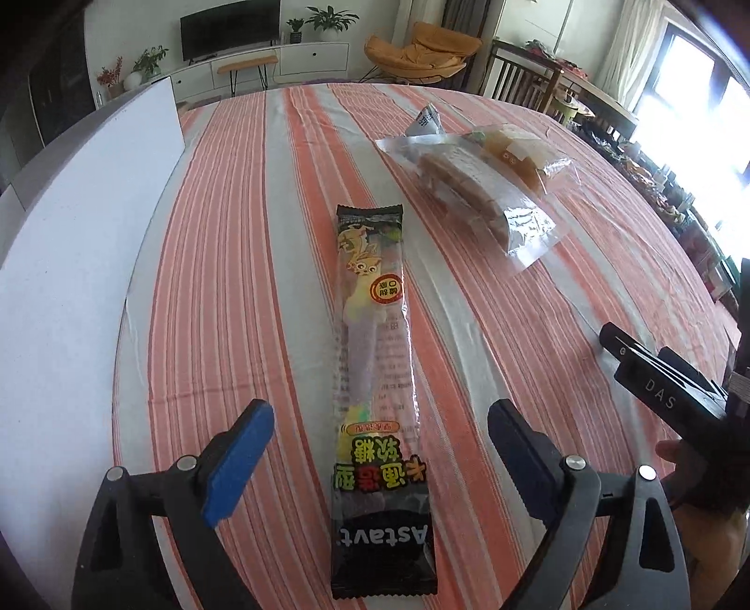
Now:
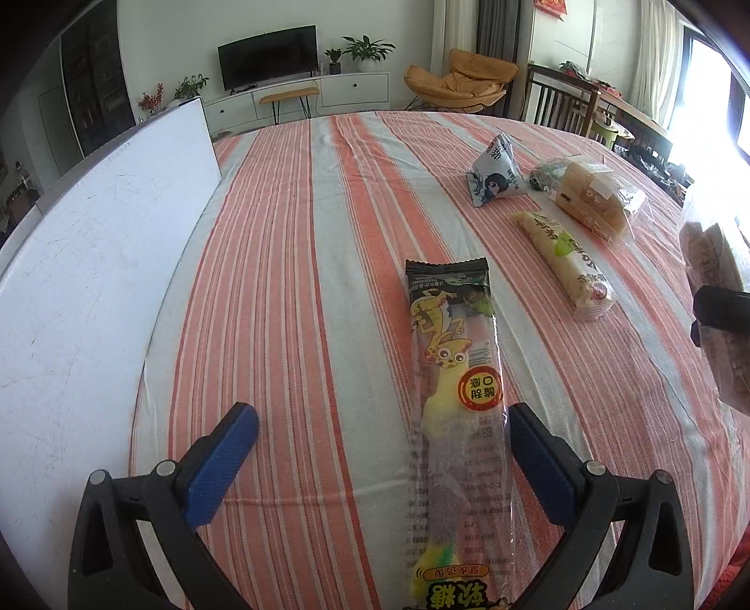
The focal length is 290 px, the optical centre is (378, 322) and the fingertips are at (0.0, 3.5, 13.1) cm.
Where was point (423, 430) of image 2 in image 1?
[343, 322]
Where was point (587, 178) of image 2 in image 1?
[505, 142]
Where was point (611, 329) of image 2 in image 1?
[516, 262]
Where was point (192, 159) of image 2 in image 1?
[159, 133]
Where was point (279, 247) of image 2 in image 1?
[236, 202]
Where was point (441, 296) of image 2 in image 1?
[362, 229]
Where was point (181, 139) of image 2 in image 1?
[150, 117]
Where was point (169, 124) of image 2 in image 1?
[144, 103]
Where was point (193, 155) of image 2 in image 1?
[160, 130]
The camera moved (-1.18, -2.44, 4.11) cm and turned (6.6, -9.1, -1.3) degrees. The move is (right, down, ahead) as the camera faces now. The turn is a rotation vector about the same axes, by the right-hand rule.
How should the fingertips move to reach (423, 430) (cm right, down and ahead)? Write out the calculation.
In image 1: (343, 322)
Lens distortion: too large to triangulate
Depth ≈ 10.4 cm
Right of the camera ≈ 1.7 cm
Down from the camera ≈ 4.1 cm
From the fingertips = (right, down, depth) − fingertips = (1.7, 4.1, 10.4) − (0.0, 3.5, 13.1) = (1.7, 0.6, -2.7) cm
Between the fingers? maybe
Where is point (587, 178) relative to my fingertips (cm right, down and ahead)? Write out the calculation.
In image 1: (505, 142)
Lens distortion: too large to triangulate
Depth ≈ 16.7 cm
Right of the camera ≈ 16.9 cm
Down from the camera ≈ -11.7 cm
From the fingertips = (right, down, depth) − fingertips = (16.9, -11.7, 16.7) − (0.0, 3.5, 13.1) = (16.9, -15.2, 3.6) cm
Between the fingers? no
